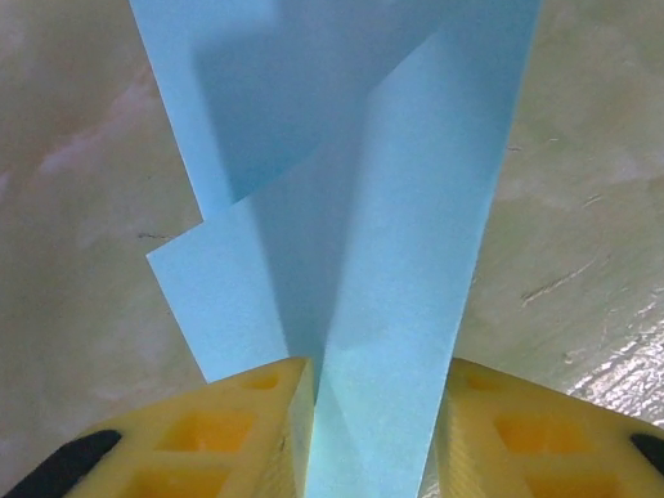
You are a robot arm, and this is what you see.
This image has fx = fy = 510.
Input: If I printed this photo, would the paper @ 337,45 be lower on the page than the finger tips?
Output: no
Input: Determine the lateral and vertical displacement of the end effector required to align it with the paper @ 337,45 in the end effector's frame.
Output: left: 0.3 inches / up: 1.8 inches
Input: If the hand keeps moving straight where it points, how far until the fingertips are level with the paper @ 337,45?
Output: roughly 1.8 inches
